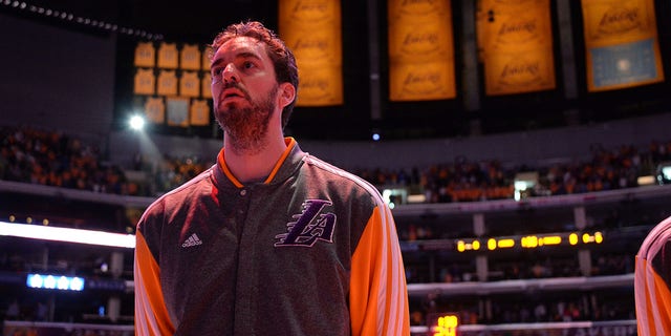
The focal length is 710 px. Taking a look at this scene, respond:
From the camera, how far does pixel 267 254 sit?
2.51 meters

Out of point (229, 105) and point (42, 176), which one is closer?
point (229, 105)

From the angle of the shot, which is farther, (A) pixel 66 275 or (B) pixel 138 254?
(A) pixel 66 275

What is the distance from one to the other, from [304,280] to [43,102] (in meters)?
35.0

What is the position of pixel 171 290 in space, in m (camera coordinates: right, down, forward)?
(-0.59, 0.44, 2.59)

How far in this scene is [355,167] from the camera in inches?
1419

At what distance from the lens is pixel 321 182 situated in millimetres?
2754

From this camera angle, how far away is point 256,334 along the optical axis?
94.4 inches

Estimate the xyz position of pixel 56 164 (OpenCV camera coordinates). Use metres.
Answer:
(-11.72, -0.15, 29.95)

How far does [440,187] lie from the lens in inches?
1319

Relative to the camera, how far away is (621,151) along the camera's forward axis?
32125 millimetres

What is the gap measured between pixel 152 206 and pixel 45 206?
95.6ft

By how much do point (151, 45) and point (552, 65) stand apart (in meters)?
19.3

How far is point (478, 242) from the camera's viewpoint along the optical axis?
102ft

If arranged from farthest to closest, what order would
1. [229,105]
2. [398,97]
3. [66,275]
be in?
1. [398,97]
2. [66,275]
3. [229,105]

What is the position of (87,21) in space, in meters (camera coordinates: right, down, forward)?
(-12.04, -7.10, 34.69)

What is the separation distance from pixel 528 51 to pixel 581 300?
11.0 meters

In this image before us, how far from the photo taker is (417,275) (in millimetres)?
31953

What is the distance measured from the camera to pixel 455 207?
105ft

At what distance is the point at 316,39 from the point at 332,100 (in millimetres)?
2955

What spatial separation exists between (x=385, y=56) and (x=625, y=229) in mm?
12952

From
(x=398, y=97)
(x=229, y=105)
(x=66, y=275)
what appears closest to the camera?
(x=229, y=105)
